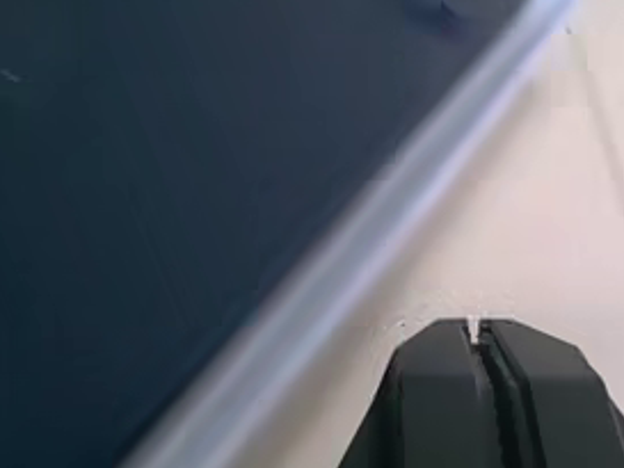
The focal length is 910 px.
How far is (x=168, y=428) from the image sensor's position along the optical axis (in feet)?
0.311

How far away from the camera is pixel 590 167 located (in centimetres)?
18.4

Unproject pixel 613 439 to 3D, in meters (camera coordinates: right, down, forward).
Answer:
(0.024, 0.016, 0.068)

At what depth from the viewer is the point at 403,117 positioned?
137 mm

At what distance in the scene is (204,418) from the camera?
0.097 m

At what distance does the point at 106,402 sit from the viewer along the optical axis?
9.3 centimetres

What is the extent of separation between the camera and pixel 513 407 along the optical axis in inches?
2.79

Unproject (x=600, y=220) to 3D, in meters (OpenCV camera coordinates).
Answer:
(0.059, -0.003, 0.182)

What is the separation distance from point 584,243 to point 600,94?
0.126 feet

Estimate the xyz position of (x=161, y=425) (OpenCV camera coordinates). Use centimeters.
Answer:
(-1.6, 2.0, 9.4)

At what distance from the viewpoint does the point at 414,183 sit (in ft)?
0.429

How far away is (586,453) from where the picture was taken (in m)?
0.066

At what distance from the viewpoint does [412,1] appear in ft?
0.483
